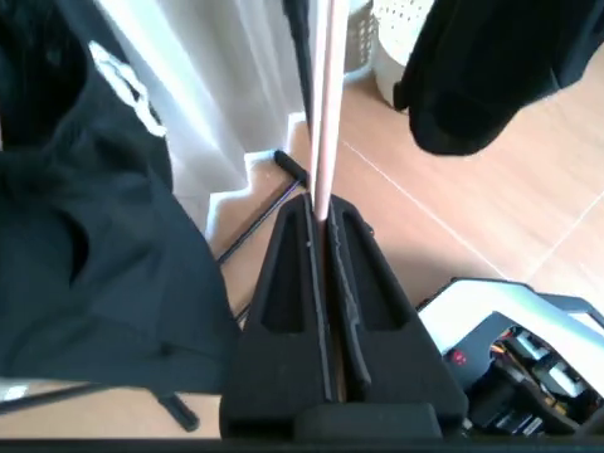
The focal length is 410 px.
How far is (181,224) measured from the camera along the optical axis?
22.83 inches

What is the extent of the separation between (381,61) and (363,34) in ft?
0.338

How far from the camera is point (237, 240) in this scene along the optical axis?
4.199 ft

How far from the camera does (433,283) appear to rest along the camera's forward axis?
120.1cm

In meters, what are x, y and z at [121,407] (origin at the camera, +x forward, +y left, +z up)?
(1.222, 0.544, -0.544)

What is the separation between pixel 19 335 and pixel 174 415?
1.037 meters

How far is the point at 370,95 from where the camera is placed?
1.381 m

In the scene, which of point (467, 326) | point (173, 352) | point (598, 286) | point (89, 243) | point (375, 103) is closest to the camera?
point (89, 243)

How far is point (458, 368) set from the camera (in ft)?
2.996

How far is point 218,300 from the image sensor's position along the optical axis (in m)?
0.587

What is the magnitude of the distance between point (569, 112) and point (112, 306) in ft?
4.691

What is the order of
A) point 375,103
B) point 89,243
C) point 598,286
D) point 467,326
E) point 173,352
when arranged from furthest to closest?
point 375,103, point 598,286, point 467,326, point 173,352, point 89,243

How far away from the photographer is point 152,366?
394 millimetres

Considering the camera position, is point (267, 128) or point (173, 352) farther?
point (267, 128)

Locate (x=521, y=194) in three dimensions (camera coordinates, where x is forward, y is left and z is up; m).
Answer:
(1.245, -0.651, 0.096)

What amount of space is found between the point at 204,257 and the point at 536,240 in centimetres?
100.8

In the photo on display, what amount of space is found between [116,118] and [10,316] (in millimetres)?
189

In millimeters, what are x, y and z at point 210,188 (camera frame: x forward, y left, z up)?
(1256, 278, 118)

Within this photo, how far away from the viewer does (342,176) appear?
4.323 ft

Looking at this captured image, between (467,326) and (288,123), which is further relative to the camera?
(288,123)

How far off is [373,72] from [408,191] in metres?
0.436

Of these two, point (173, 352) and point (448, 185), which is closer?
point (173, 352)

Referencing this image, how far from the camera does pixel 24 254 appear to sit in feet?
0.924
